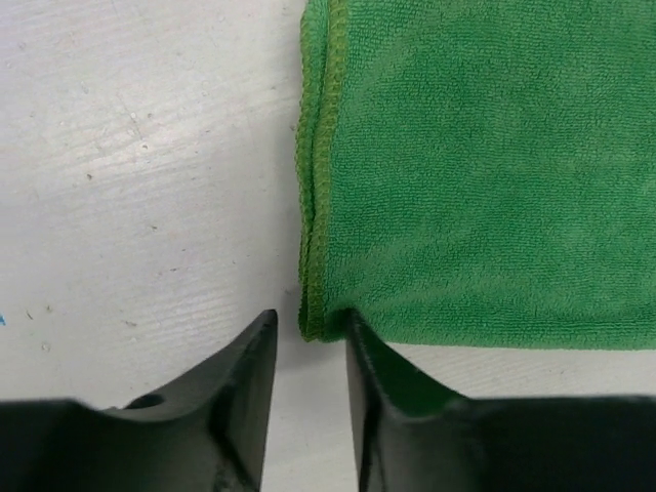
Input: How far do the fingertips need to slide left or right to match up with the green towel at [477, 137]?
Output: 6.0 cm to the right
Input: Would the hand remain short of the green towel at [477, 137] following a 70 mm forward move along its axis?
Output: no
